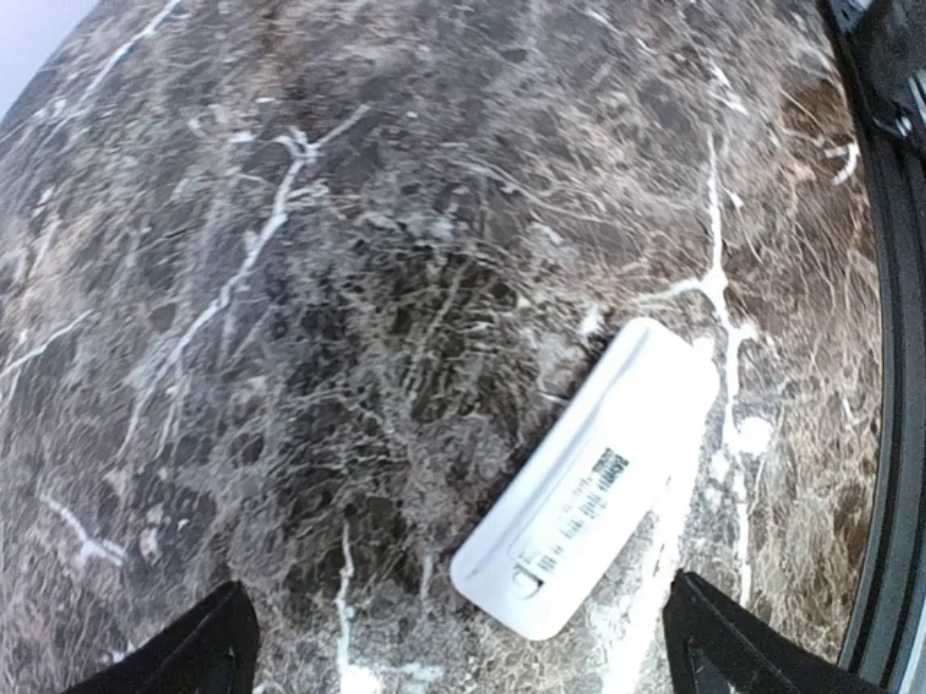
How far do I need to slide sideways to line up with the white remote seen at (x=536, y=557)? [mm] Tell me briefly.
Answer: 27 millimeters to the right, approximately.
After a 80 millimeters push forward along its pointing axis, is the end effector still shy of the white remote?
Answer: No.
